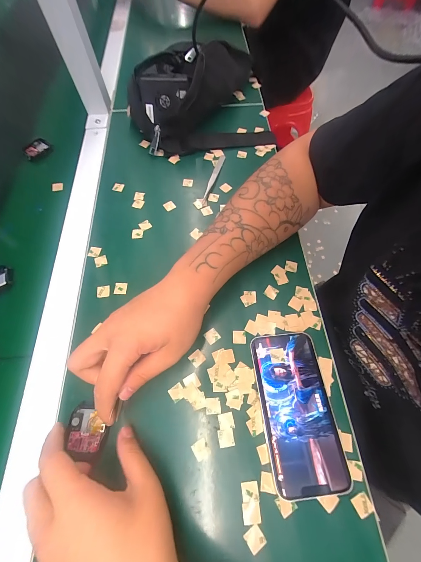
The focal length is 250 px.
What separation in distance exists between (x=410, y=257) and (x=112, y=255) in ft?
1.074

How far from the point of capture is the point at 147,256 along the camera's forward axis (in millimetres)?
339

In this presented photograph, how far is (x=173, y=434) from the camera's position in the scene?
24.5 centimetres

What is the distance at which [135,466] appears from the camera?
0.677ft

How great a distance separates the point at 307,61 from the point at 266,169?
3.069ft

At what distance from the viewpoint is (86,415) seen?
251 mm

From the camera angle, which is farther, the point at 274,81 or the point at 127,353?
the point at 274,81

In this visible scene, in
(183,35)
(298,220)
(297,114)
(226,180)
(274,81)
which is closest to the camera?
(298,220)

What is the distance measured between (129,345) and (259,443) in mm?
163

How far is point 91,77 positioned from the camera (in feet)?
1.407

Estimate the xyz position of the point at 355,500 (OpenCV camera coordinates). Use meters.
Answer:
(0.133, 0.201, 0.226)

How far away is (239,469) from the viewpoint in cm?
23.5

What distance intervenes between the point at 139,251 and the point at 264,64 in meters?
0.860

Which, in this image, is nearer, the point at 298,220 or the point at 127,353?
the point at 127,353

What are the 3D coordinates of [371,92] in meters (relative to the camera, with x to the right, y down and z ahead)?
(1.172, -1.373, 1.793)

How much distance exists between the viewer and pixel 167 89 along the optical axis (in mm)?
385

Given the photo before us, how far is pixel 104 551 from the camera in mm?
163

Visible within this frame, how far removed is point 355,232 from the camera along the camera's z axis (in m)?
0.303

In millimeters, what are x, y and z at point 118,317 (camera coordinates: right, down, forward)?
(-82, 33, 219)

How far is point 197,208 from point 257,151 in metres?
0.163

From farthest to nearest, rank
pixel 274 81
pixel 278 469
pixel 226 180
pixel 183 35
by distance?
pixel 274 81, pixel 183 35, pixel 226 180, pixel 278 469

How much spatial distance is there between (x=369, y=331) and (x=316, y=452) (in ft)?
0.425
